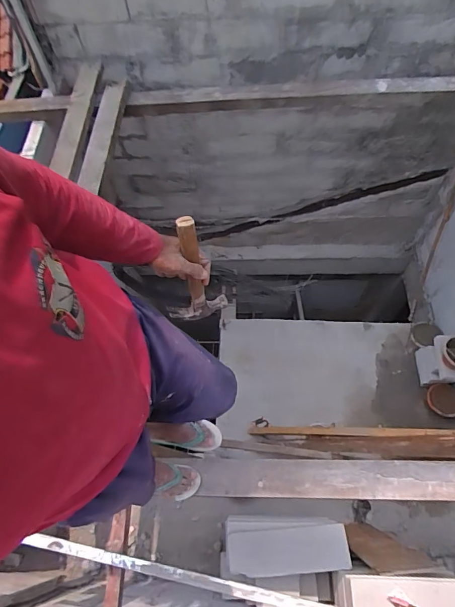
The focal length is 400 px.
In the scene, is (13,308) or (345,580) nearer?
(13,308)

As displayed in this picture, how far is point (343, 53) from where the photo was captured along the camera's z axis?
246.7 centimetres

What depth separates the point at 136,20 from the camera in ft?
7.51

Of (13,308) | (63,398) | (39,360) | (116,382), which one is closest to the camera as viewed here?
(13,308)

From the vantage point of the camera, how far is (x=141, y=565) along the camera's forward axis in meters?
1.17

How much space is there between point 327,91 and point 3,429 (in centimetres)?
246.4

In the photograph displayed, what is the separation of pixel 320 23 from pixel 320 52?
0.16 m

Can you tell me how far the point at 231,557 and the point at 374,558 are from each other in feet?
2.92

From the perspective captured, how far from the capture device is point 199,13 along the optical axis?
226.9 centimetres

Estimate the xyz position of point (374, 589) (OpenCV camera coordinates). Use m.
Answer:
(0.646, 1.255, 1.761)

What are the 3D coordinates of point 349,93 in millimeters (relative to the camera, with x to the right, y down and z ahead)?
(677, -1171, 2237)

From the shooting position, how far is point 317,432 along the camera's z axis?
8.744 feet

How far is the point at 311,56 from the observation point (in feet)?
8.18

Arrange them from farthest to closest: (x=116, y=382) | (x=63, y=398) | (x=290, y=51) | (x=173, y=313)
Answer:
1. (x=290, y=51)
2. (x=173, y=313)
3. (x=116, y=382)
4. (x=63, y=398)

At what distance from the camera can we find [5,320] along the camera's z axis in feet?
0.78

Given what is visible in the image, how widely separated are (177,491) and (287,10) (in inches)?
99.29

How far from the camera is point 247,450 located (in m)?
1.94

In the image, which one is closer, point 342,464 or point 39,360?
point 39,360

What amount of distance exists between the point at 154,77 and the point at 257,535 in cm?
276.8

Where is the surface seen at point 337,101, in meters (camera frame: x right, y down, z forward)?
(0.638, -1.166, 2.317)

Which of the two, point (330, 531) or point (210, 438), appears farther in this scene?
point (330, 531)

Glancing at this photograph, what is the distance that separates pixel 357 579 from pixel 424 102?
2.57 metres

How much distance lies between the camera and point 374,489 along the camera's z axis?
4.278ft
